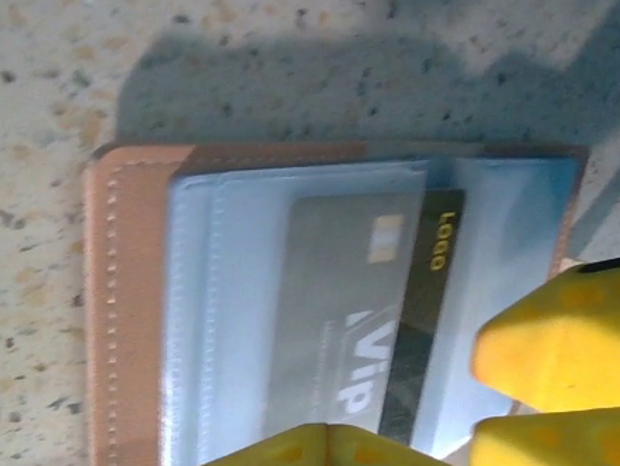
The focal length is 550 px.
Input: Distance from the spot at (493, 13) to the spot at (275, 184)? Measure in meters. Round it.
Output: Somewhere around 0.08 meters.
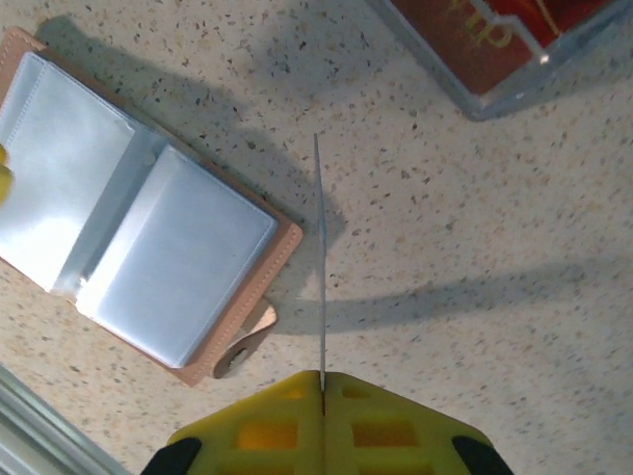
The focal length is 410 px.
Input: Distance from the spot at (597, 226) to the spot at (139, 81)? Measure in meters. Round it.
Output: Somewhere around 0.22 meters.
